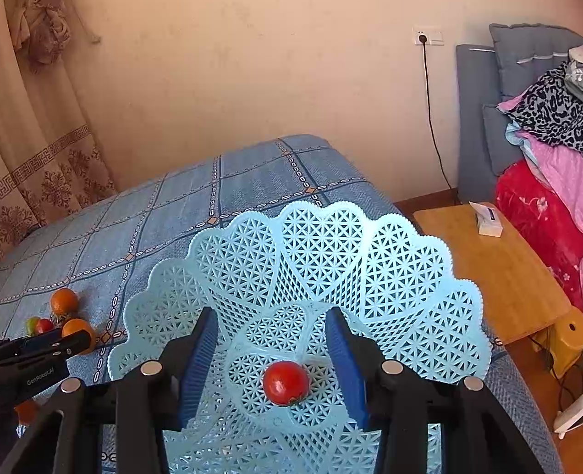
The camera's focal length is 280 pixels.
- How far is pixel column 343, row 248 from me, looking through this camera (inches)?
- 8.7 inches
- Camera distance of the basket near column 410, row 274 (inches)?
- 7.1 inches
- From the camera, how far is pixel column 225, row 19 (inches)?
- 32.4 inches
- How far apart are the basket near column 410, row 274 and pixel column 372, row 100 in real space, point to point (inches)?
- 45.0 inches
